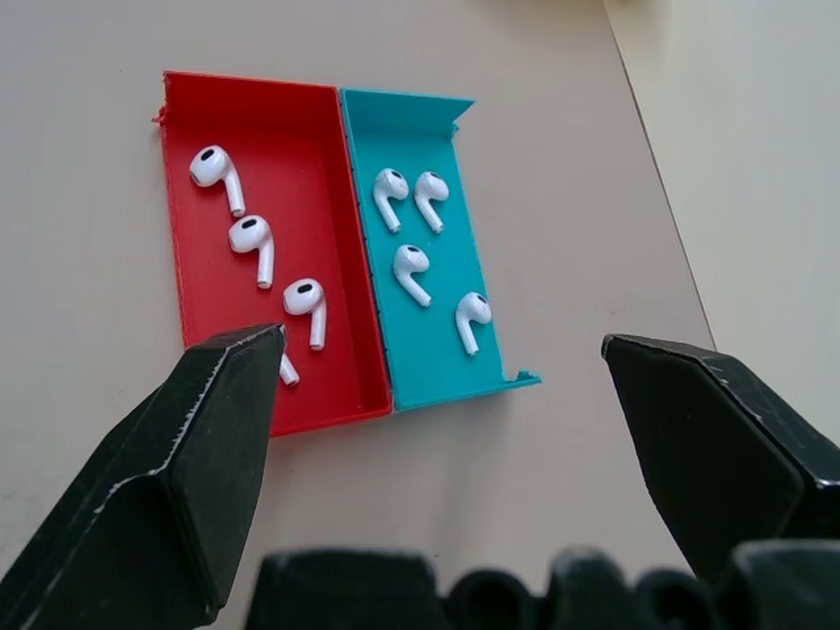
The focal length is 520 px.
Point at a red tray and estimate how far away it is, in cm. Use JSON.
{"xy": [281, 130], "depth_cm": 24.6}
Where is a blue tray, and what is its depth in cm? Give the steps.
Pixel: (400, 131)
Edge pixels: (414, 94), (468, 397)
Size in pixels = √((468 − 414)² + (397 − 94)²) = 308 px
True size ≈ 14.9 cm
Depth = focal length × true size / size in pixels = 520 × 14.9 / 308 = 25.2 cm
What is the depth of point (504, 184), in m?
0.291
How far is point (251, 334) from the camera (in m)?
0.092
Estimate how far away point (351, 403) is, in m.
0.227
